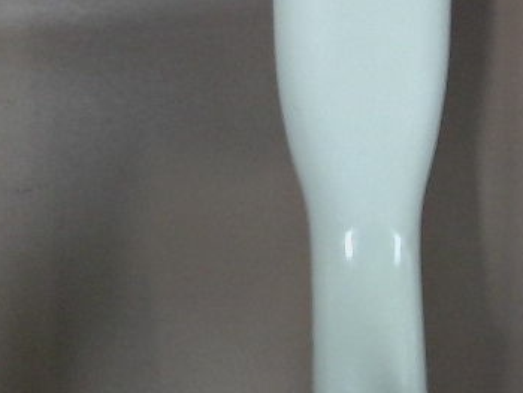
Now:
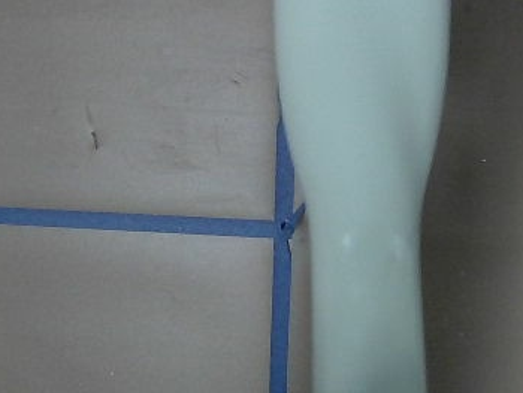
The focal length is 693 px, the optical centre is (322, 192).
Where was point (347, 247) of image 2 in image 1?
moved
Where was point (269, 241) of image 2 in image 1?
out of view
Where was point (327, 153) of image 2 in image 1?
moved
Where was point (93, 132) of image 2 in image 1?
out of view
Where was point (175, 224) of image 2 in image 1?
out of view
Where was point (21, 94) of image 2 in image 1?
out of view
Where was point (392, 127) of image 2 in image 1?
moved
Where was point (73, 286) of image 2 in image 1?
out of view
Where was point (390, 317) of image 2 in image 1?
moved
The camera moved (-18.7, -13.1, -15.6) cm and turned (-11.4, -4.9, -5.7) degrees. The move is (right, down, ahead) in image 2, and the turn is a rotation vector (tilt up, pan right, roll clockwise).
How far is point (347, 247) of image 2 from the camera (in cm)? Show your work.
In image 1: it moved, so can't triangulate
Depth by eye ≈ 14.8 cm
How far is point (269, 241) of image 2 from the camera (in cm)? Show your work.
In image 1: out of view, so can't triangulate
Depth by eye ≈ 37.6 cm
